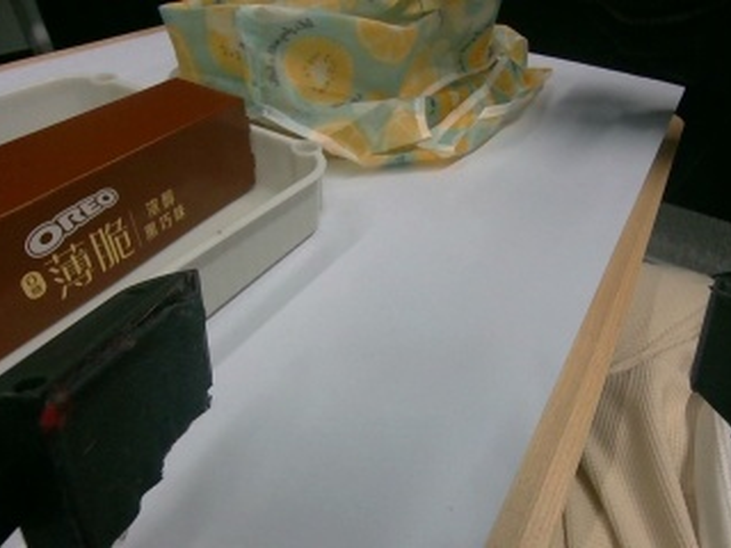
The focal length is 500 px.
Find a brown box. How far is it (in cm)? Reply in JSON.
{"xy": [49, 211], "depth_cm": 19.0}
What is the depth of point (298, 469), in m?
0.169
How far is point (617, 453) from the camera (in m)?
0.237
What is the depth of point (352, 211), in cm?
28.8
